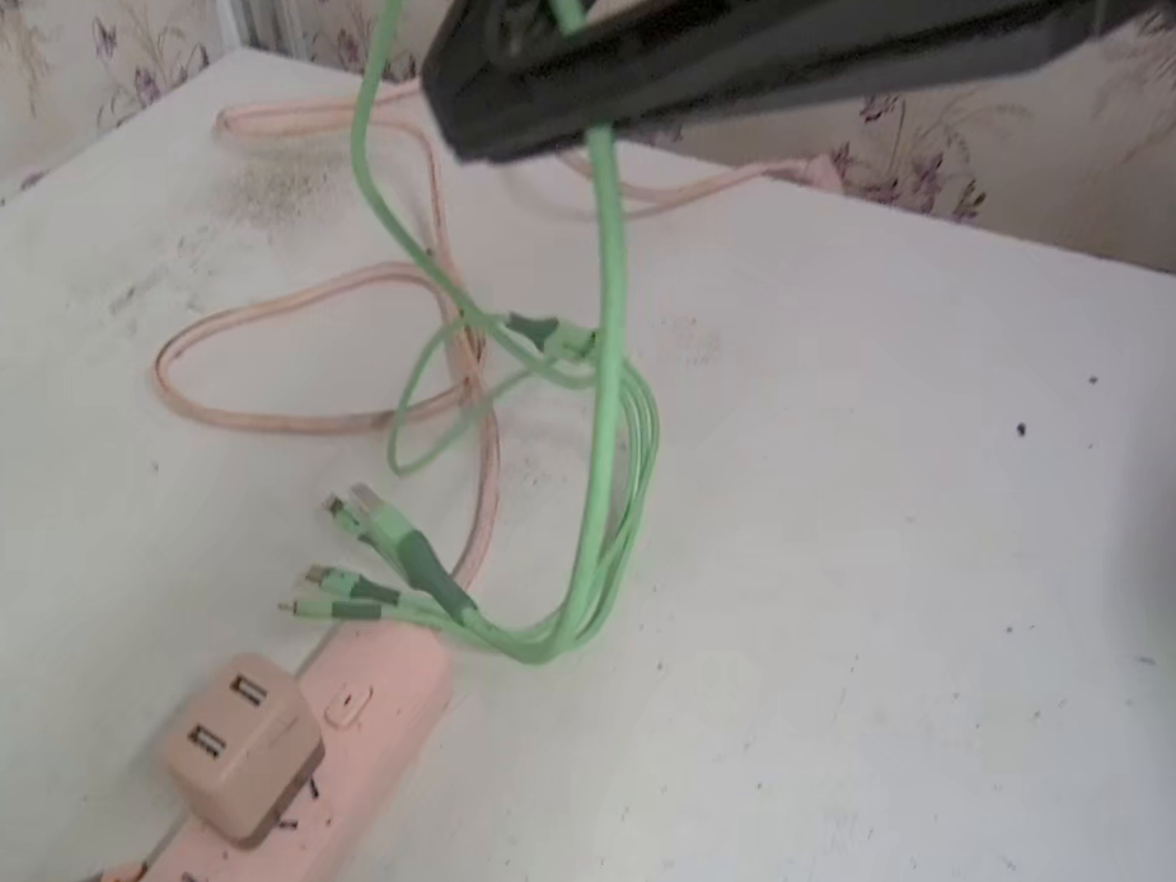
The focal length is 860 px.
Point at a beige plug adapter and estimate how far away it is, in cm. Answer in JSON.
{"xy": [243, 745], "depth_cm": 24.9}
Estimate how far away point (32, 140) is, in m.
0.618
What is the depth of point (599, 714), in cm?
32.6
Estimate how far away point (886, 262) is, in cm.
47.9
